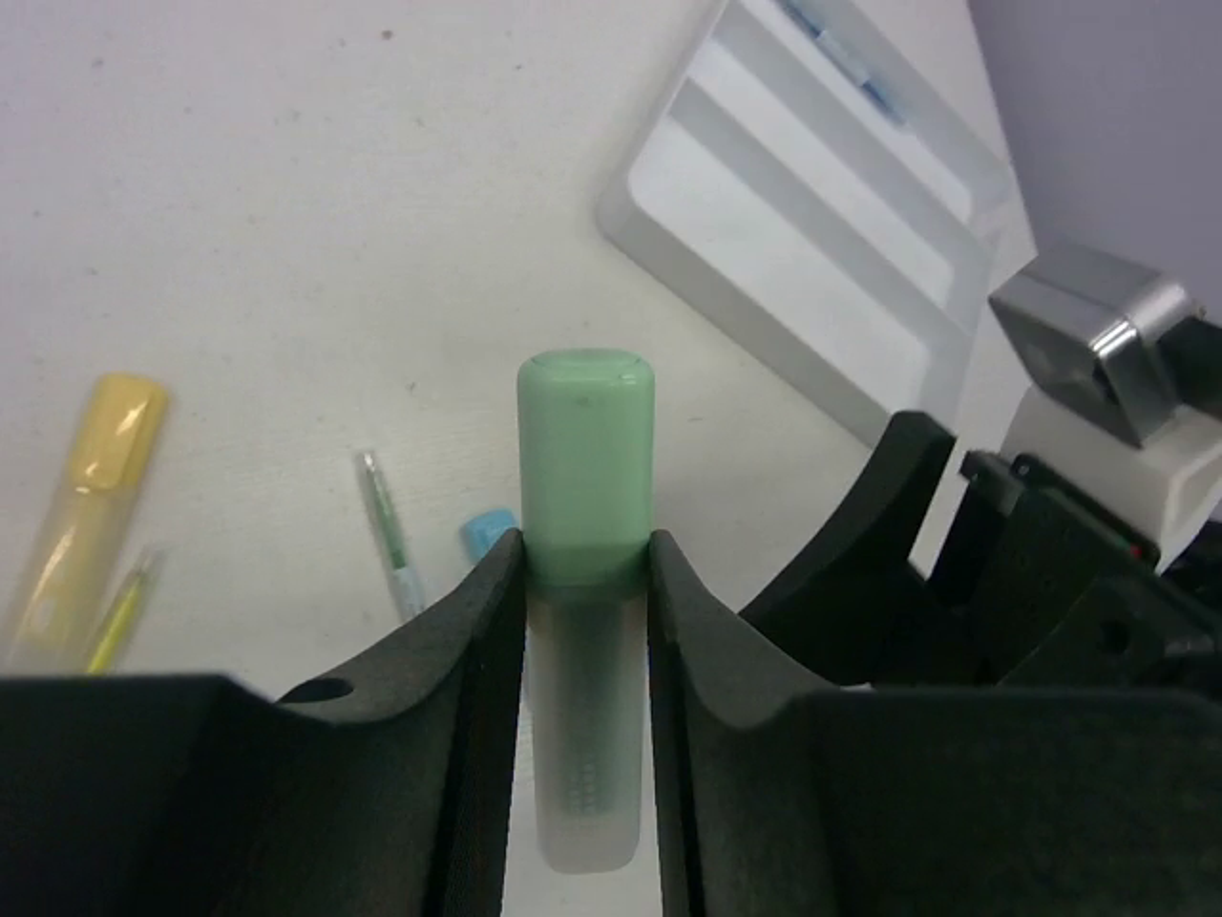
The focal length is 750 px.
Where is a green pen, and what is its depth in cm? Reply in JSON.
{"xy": [405, 583], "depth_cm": 32.2}
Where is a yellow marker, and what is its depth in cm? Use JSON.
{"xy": [52, 612], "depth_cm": 26.1}
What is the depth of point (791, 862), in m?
0.034
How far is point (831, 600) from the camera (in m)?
0.232
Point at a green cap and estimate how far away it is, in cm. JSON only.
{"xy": [583, 400], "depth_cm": 12.5}
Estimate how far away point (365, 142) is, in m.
0.351
